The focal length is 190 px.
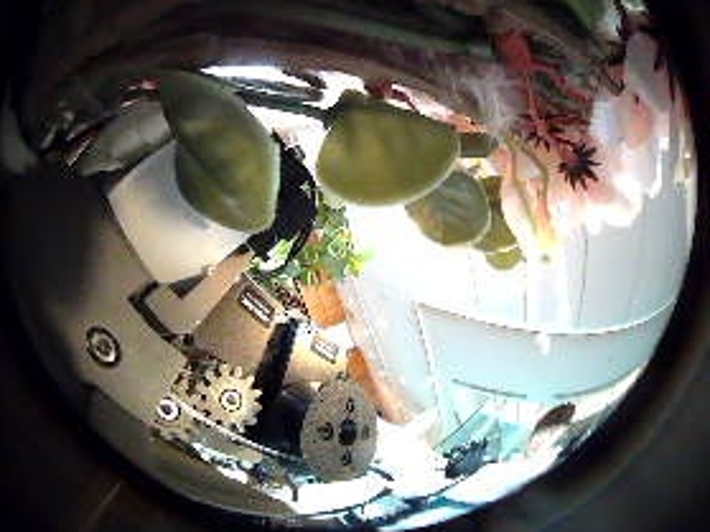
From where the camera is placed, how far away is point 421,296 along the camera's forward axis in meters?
2.891

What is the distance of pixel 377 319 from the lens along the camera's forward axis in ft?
15.963

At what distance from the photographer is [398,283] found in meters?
3.343

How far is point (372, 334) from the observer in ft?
18.631

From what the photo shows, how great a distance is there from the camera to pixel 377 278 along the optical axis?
3.954m

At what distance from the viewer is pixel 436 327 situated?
2.890 metres

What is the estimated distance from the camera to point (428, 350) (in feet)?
10.901

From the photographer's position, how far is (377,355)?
615.3cm
